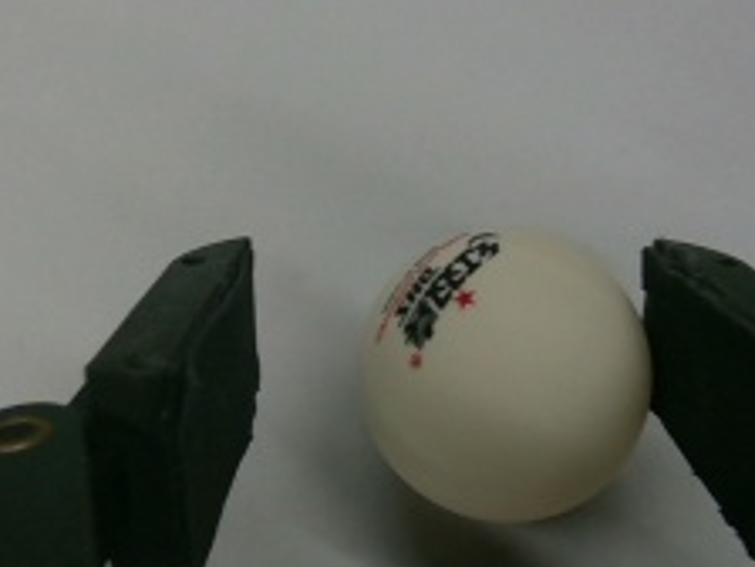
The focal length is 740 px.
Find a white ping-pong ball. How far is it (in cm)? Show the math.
Pixel: (503, 369)
Endpoints: (365, 376), (648, 376)
Apparent span = 648 - 365 = 283 px
Actual span ≈ 3.1 cm
Distance = focal length × actual span / apparent span = 740 × 3.1 / 283 = 8.1 cm
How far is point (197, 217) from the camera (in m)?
0.14
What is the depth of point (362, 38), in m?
0.16
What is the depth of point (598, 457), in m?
0.08
